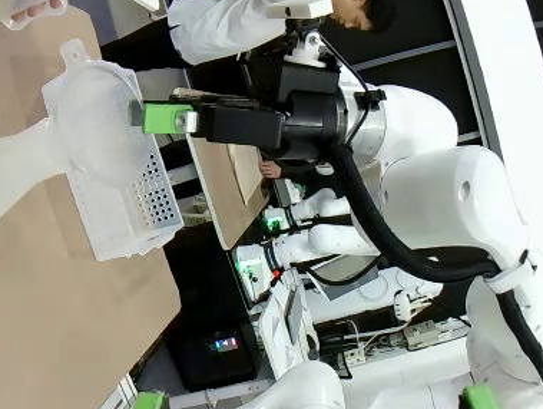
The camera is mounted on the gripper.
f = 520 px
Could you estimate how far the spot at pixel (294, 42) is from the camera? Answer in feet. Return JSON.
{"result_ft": 1.5}
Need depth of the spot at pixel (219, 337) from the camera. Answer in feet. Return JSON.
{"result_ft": 8.8}
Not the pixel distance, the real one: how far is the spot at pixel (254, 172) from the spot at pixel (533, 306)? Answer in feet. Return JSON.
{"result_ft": 6.9}
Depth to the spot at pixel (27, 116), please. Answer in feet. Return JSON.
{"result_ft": 2.1}
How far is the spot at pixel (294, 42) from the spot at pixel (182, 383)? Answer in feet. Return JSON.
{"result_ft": 8.6}
